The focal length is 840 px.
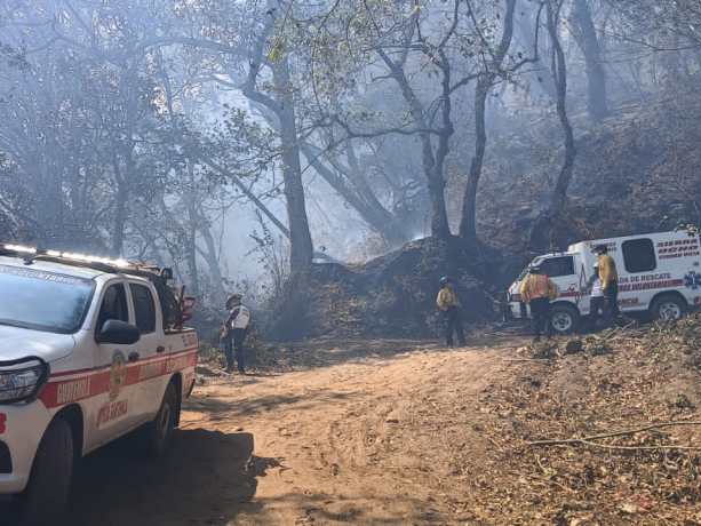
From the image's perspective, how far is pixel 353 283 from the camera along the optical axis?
26.7 meters

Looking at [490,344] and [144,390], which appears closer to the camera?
[144,390]

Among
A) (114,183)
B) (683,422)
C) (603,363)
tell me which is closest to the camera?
(683,422)

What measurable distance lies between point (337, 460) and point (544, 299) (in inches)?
416

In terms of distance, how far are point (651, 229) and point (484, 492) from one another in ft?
66.1

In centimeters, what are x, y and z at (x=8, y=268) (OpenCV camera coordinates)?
(-263, 4, 621)

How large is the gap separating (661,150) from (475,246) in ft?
25.1

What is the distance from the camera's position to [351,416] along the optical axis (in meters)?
9.75

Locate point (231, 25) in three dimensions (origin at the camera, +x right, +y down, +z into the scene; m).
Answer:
(-4.26, -8.51, 29.76)

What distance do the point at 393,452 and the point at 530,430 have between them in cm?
146

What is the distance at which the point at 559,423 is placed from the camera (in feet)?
28.8

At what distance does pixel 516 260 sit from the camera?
25571 mm

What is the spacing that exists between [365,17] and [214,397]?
724 cm

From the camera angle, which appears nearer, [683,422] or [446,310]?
[683,422]

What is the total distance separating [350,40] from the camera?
15236mm

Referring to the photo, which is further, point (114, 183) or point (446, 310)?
point (114, 183)

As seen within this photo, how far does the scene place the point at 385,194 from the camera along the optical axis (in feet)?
141

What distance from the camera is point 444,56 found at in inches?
838

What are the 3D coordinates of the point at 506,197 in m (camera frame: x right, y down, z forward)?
(5.44, -2.32, 30.42)

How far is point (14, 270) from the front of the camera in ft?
20.3

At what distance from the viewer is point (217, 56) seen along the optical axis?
111 feet

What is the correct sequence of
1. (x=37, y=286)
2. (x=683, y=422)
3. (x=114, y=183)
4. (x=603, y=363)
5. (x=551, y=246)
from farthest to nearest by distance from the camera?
(x=114, y=183) > (x=551, y=246) > (x=603, y=363) > (x=683, y=422) > (x=37, y=286)

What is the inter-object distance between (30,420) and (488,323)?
20.4m
